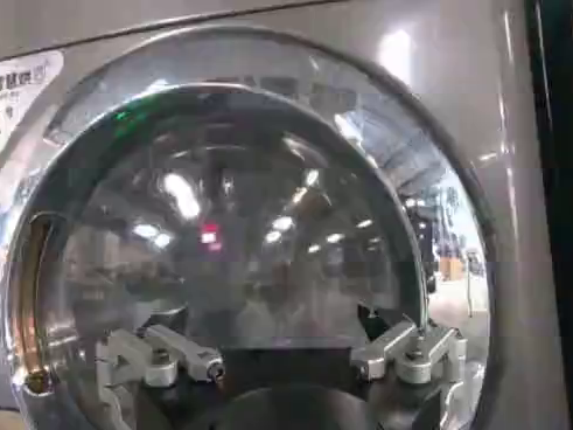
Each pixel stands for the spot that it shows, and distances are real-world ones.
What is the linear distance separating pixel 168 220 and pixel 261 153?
0.349 feet

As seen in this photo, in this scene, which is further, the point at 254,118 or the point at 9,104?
the point at 9,104

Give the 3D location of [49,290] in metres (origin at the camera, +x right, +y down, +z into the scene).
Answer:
(-0.235, 0.074, 0.363)

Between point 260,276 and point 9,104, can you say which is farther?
point 9,104

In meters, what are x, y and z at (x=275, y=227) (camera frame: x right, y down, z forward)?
(-0.010, 0.011, 0.334)

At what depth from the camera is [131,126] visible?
1.102 ft

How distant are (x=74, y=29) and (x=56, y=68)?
50 millimetres

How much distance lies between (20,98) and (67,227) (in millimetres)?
208

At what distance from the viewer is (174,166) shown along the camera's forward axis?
0.357m

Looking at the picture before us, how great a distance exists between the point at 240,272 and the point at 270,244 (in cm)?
3.5

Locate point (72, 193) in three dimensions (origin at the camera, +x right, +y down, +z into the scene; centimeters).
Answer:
(-20.1, -2.0, 34.8)

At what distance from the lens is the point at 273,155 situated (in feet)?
1.108

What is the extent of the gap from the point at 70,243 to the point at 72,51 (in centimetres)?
23.5

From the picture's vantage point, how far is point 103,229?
1.194ft

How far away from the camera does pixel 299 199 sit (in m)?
0.332

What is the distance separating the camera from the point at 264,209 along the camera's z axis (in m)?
0.339

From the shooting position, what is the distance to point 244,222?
0.341m

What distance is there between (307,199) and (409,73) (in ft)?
0.567

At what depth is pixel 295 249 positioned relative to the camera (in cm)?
32.5

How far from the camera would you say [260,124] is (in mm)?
322
